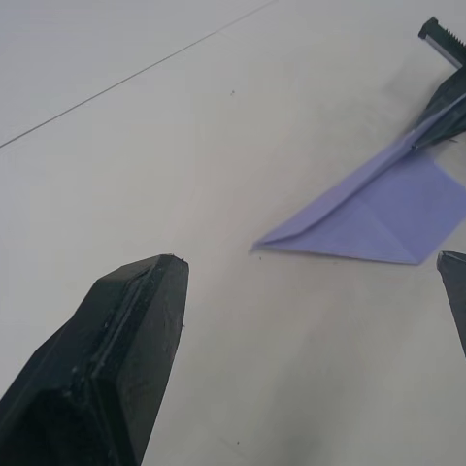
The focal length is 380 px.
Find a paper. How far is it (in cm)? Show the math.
Location: (391, 213)
Opposite edges: (352, 172), (418, 263)
Span in the image = sqrt((418 - 352)^2 + (263 - 172)^2) = 112 px
Physical span ≈ 7.4 cm
Distance = focal length * physical span / span in the image = 380 * 7.4 / 112 = 25.1 cm
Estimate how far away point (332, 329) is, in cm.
21.1
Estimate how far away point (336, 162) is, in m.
0.267
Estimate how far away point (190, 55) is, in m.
0.311
